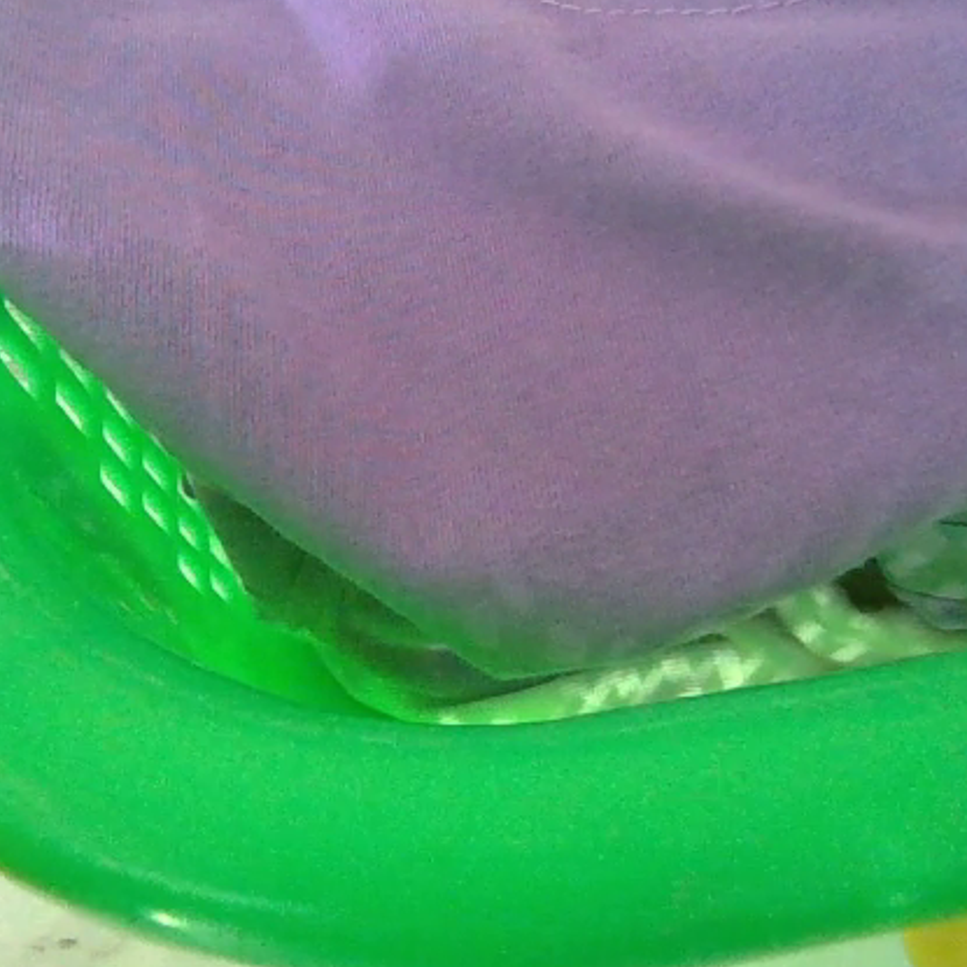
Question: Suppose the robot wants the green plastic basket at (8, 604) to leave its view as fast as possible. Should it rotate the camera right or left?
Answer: right

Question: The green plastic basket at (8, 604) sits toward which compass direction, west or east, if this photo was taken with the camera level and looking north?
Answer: west

